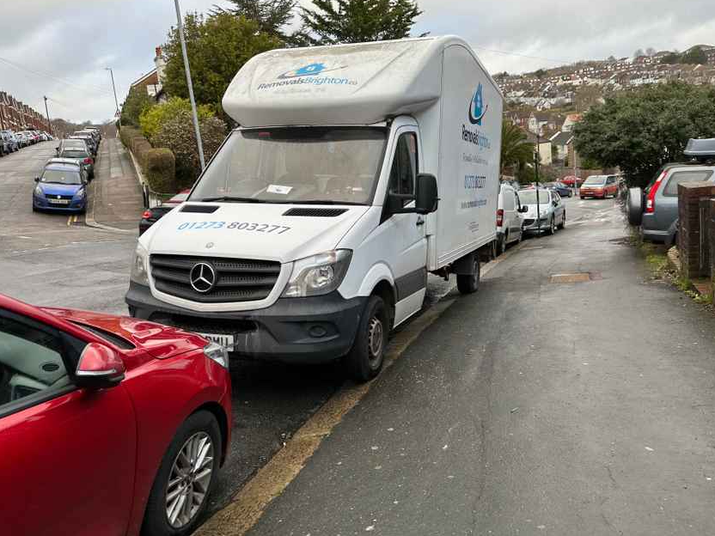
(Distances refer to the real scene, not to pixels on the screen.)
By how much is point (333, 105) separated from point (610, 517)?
4105 mm

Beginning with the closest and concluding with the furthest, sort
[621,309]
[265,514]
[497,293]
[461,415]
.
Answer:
[265,514], [461,415], [621,309], [497,293]

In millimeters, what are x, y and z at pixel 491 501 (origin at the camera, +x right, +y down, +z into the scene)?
(700, 1221, 3516)

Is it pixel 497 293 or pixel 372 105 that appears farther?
pixel 497 293

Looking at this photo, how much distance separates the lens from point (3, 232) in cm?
1931

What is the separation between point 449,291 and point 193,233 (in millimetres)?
5879

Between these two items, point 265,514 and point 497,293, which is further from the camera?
point 497,293

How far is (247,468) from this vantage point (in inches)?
163

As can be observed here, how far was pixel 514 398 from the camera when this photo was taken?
500 centimetres

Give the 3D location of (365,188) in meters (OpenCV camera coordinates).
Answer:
(0.07, -0.69, 5.74)

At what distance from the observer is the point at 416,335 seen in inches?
285

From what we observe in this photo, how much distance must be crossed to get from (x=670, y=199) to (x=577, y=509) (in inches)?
420

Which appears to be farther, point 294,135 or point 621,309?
point 621,309

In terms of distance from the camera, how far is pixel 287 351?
4.78m

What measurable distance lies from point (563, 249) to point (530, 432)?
43.7 feet

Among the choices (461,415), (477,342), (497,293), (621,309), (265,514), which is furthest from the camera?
(497,293)

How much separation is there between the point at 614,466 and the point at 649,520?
57 cm

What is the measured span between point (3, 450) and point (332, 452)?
7.74 ft

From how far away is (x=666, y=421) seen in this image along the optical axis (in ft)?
14.6

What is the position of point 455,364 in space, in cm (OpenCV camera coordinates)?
(87, 86, 598)

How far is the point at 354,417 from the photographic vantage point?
4.81 m

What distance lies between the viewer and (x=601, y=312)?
7.88 meters

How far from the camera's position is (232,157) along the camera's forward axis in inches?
250
